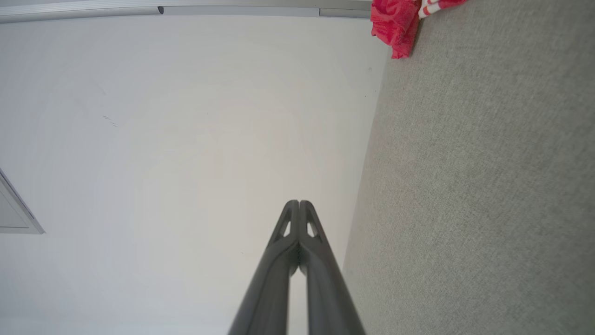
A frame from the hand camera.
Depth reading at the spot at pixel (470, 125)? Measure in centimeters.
Its depth is about 15.8 cm.

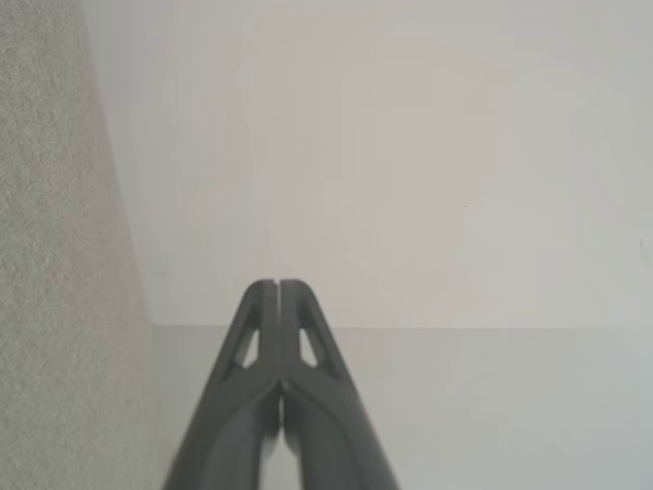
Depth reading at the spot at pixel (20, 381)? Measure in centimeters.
Its depth is about 24.8 cm.

